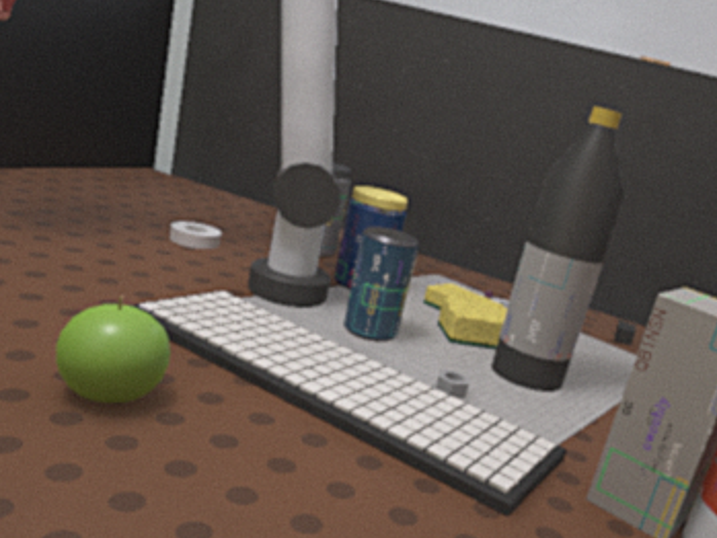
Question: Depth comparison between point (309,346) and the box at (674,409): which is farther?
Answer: point (309,346)

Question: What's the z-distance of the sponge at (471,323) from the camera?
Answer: approximately 839 millimetres

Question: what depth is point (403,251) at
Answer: approximately 768 millimetres

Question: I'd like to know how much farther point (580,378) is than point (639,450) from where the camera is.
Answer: approximately 310 millimetres

